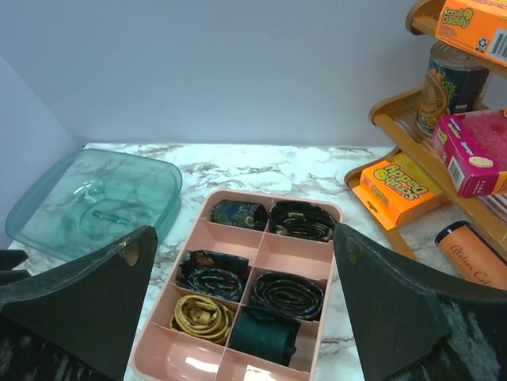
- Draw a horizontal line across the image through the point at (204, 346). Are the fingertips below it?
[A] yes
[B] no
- B
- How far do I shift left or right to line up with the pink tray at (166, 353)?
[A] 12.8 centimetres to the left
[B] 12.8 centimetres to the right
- A
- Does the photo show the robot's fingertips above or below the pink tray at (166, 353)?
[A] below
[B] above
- B
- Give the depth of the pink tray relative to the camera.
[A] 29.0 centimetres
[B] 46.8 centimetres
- B
